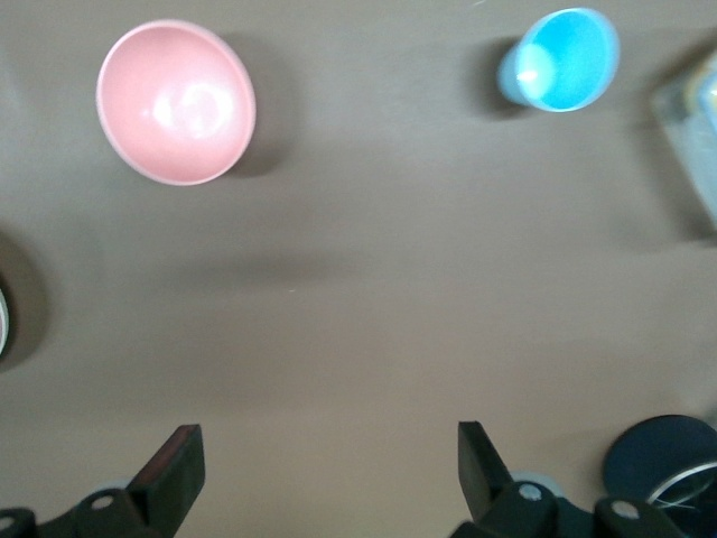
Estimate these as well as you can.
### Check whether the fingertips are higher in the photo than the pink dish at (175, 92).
no

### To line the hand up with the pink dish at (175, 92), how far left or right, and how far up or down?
left 6.5 in and up 7.9 in

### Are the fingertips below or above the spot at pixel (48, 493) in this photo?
above

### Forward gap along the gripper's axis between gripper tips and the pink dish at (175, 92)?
11.0 in

